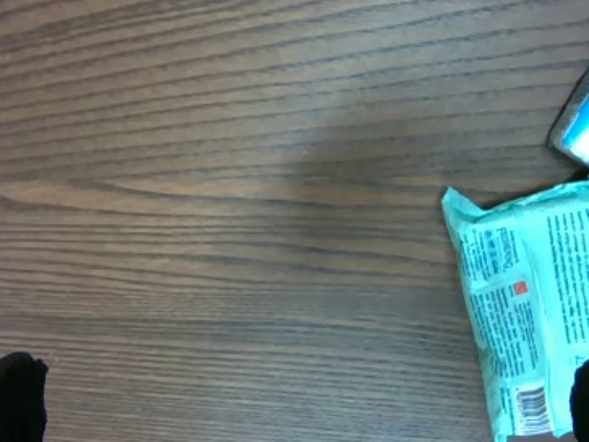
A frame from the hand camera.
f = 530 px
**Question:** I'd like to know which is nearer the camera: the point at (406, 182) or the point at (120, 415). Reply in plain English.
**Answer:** That's the point at (406, 182).

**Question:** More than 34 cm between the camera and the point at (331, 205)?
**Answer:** Nope

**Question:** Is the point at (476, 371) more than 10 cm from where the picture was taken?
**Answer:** Yep

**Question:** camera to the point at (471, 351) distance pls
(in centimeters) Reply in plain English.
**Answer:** Close to 25.7 cm.

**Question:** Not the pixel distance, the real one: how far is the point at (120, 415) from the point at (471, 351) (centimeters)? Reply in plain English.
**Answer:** ~19.0 cm

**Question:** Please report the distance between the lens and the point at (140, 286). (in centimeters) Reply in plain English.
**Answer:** Roughly 28.1 cm.

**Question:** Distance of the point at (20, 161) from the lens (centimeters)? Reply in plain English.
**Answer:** Approximately 27.9 cm.

